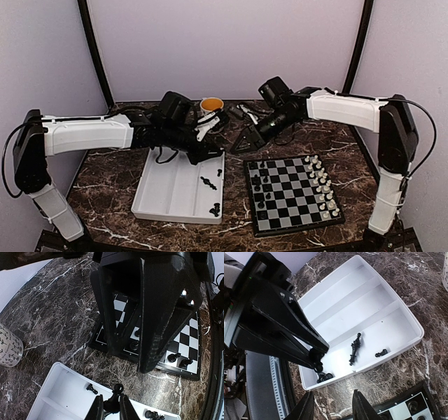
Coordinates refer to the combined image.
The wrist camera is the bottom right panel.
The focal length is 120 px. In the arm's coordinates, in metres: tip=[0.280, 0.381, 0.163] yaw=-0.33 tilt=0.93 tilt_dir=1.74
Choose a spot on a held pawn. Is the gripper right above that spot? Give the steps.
Held pawn: at (316, 357)
Where the gripper would land: (375, 383)
Error right in the image ≈ -0.012 m
Error up in the image ≈ 0.035 m
Image right, in the arm's axes = (cos(yaw), sin(yaw)) = (cos(-0.33), sin(-0.33)) = (0.946, -0.324)
Image up, in the arm's axes = (-sin(yaw), cos(yaw)) = (0.324, 0.946)
Move = error right × image right + error up × image up = -0.012 × (0.946, -0.324) + 0.035 × (0.324, 0.946) = (0.000, 0.037) m
Target = tip + move = (0.280, 0.381) + (0.000, 0.037) = (0.280, 0.418) m
Distance to move = √(0.000² + 0.037²) = 0.037 m
Lined up (within 0.02 m)? 0.037 ≥ 0.02, so no
